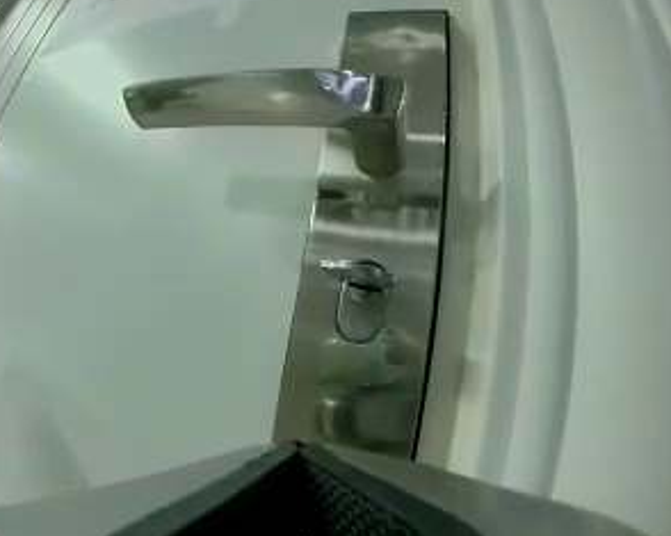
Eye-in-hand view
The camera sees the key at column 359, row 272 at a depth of 7 in.
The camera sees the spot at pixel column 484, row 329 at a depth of 6 in.
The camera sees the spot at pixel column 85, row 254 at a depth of 8 in.
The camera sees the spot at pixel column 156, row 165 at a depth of 9 in.
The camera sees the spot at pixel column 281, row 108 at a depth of 5 in.
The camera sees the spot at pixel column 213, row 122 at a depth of 6 in.
